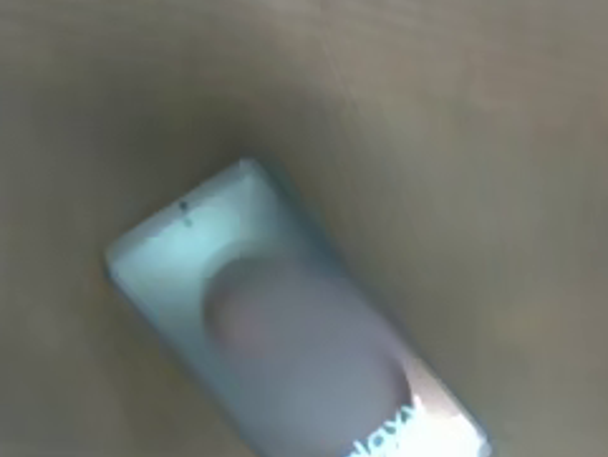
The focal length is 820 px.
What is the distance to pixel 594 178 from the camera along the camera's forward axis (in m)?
0.406

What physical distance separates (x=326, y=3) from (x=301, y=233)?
0.407 ft

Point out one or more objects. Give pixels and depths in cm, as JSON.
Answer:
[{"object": "phone", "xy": [296, 362], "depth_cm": 35.0}]

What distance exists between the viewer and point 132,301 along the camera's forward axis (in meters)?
0.349

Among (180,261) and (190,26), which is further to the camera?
(190,26)

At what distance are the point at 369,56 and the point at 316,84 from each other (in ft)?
0.105

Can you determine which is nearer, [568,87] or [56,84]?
[56,84]

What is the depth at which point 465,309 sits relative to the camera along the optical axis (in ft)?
1.214

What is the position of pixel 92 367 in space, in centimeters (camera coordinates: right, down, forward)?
(-7.8, 5.4, 33.9)

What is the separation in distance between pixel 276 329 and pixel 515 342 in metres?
0.109

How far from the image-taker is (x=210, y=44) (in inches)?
15.62

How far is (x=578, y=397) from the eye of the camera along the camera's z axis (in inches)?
14.32

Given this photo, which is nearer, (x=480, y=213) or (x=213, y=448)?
(x=213, y=448)

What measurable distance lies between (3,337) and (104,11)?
15.0 centimetres

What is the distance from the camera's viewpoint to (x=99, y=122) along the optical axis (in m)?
0.375

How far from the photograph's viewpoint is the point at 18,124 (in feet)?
1.212

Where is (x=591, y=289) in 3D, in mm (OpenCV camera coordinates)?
(140, 30, 383)

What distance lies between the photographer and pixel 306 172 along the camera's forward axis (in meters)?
0.381
